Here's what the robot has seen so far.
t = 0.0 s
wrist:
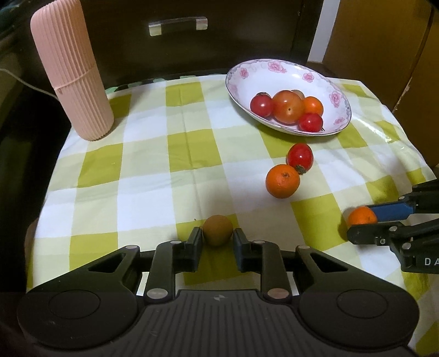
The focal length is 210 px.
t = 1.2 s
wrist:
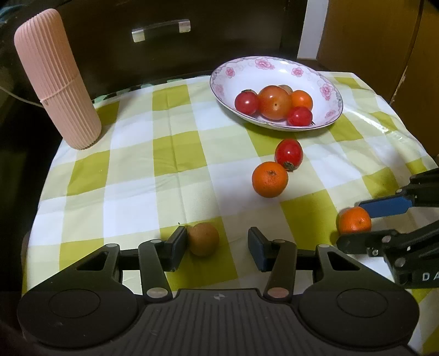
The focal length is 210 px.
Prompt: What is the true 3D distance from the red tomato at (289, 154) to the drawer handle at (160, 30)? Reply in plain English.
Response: It comes to 266 mm.

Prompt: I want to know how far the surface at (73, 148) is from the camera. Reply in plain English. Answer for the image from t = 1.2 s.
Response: 234 mm from the camera.

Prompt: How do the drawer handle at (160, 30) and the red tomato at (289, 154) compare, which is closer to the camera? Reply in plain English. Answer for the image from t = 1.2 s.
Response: It looks like the red tomato is nearer.

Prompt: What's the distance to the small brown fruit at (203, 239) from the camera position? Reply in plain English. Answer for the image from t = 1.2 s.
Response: About 151 mm from the camera.

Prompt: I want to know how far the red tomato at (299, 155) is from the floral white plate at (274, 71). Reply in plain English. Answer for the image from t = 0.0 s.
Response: Straight line: 191 mm.

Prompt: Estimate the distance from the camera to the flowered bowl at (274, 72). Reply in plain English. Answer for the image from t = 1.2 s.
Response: Roughly 298 mm from the viewpoint.

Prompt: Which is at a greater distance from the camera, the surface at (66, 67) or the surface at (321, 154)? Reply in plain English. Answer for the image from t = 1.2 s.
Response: Looks like the surface at (321, 154).

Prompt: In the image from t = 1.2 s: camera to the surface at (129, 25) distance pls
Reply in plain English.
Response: 223 mm.

